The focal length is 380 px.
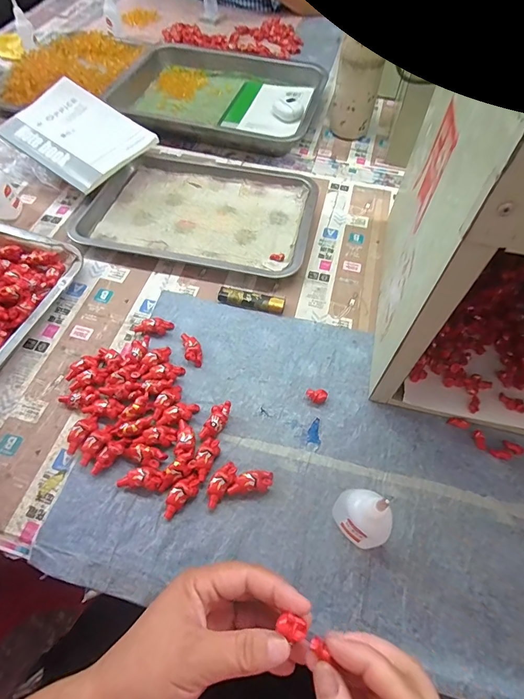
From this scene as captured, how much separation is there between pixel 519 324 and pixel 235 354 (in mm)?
318

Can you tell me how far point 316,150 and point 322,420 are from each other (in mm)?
479

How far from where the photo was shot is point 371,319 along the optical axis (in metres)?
0.448

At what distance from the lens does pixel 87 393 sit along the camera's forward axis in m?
0.378

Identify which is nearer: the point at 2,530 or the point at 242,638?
the point at 242,638

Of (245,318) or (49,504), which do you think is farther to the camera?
(245,318)

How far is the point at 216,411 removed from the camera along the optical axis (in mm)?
370

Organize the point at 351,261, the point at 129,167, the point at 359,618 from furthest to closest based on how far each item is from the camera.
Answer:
1. the point at 129,167
2. the point at 351,261
3. the point at 359,618

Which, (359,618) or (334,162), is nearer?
(359,618)

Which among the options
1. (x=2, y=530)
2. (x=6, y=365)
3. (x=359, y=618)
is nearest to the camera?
(x=359, y=618)

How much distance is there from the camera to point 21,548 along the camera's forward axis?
0.322 metres

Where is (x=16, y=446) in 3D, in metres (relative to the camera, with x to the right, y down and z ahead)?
(-0.236, 0.093, 0.362)

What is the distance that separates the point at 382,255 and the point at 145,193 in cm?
35.8

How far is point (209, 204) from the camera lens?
551mm

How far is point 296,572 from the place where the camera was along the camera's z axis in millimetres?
307

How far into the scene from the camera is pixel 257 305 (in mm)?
448

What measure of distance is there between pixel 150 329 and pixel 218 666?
30.7 cm

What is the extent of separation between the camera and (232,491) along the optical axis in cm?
33.4

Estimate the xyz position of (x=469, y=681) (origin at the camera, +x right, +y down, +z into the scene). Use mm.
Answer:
(152, 243, 276)

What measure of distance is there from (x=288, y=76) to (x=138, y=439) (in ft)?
2.340

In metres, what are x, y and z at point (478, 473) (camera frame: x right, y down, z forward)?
(0.203, 0.116, 0.352)

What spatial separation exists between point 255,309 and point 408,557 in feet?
0.951

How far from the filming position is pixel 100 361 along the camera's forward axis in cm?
40.3
